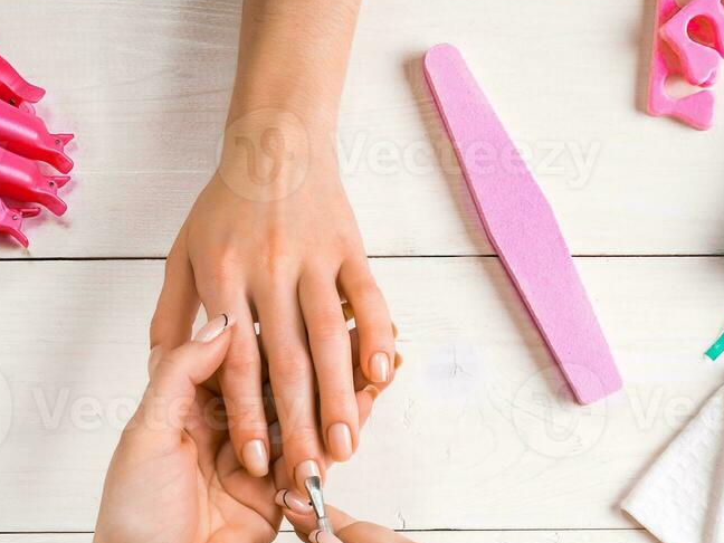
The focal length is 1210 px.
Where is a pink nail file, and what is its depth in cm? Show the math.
Pixel: (521, 227)
Edges: (435, 46), (602, 394)
Apparent span = sqrt((602 - 435)^2 + (394 - 46)^2) = 386 px
Physical span ≈ 18.0 cm
Distance from the camera = focal length * physical span / apparent span = 1210 * 18.0 / 386 = 56.4 cm
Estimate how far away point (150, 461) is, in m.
0.476
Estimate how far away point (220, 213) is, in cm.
51.5
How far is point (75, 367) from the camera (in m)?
0.572
